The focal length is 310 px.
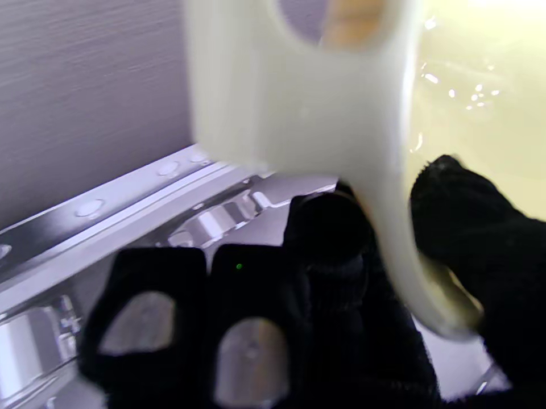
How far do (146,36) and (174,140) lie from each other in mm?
162

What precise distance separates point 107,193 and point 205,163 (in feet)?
0.416

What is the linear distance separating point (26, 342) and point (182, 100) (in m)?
0.292

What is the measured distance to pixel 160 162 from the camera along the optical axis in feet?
1.424

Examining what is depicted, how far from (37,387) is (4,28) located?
29.4cm

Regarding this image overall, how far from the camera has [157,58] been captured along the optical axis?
0.298 m

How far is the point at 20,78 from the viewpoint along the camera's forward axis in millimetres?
244

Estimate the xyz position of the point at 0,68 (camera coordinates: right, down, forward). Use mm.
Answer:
(-194, -97, 231)

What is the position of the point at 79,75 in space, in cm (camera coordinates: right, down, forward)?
(-16.2, -10.8, 26.9)

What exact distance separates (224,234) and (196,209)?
0.168 feet

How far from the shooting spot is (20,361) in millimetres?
304

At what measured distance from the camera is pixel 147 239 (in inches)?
14.66

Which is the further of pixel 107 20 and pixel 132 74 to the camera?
pixel 132 74

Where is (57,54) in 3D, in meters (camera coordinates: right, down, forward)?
(-0.164, -0.115, 0.245)

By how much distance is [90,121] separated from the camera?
0.317m

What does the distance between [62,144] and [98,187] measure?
0.312 feet

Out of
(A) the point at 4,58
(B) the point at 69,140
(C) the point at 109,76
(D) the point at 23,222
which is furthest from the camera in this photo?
(D) the point at 23,222

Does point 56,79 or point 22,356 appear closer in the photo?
point 56,79

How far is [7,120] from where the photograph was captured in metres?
0.266

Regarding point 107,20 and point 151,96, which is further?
point 151,96

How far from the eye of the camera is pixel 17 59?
232 mm

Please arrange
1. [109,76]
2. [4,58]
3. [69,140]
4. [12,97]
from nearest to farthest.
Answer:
[4,58] < [12,97] < [109,76] < [69,140]

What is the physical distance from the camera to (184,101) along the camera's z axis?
0.370 metres
